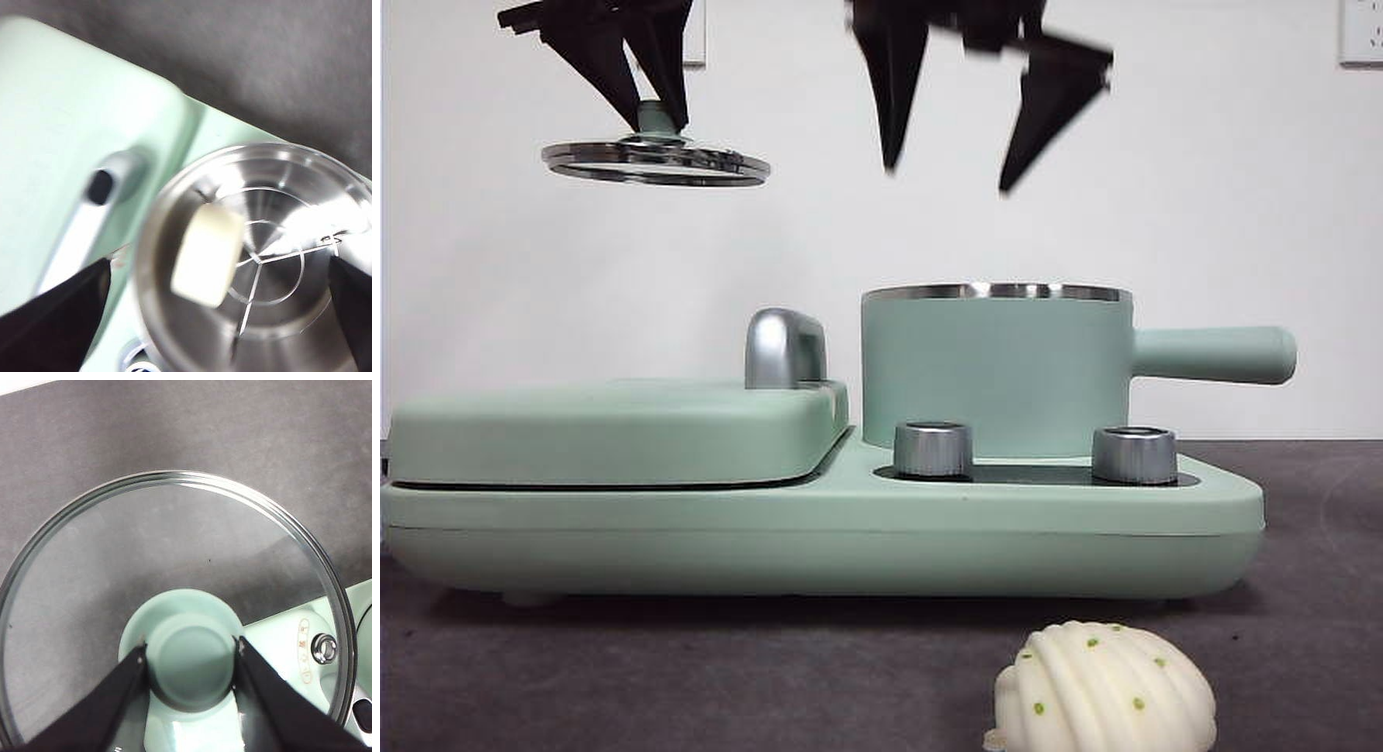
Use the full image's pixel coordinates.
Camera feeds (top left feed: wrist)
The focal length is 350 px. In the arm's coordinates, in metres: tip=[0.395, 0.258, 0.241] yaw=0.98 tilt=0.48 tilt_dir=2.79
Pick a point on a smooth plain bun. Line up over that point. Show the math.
Smooth plain bun: pixel (207, 254)
Where the gripper would land: (237, 247)
Gap right in the picture ≈ -0.019 m
Gap up in the picture ≈ -0.004 m
Picture right, in the arm's axes = (cos(yaw), sin(yaw)) = (cos(0.98), sin(0.98)) = (0.557, 0.830)
Picture up, in the arm's axes = (-sin(yaw), cos(yaw)) = (-0.830, 0.557)
Move = gap right * picture right + gap up * picture up = -0.019 * (0.557, 0.830) + (-0.004) * (-0.830, 0.557) = (-0.007, -0.018) m
Goal = tip + move = (0.395, 0.258) + (-0.007, -0.018) = (0.388, 0.240) m
Length of the move = sqrt((-0.007)^2 + (-0.018)^2) = 0.019 m
Lined up before moving (within 0.02 m)? 0.019 < 0.02, so yes
